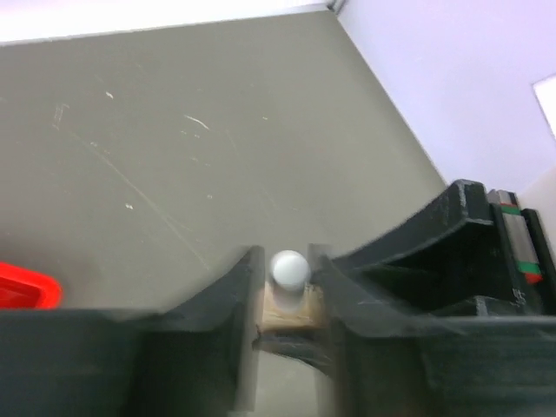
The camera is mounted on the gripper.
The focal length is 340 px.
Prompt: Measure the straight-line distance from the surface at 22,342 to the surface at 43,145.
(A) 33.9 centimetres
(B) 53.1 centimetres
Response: B

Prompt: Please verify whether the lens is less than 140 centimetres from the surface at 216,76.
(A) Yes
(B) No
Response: A

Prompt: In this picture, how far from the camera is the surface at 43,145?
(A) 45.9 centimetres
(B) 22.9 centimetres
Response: A

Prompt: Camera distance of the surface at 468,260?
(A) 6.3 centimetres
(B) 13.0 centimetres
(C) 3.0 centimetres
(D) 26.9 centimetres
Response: B

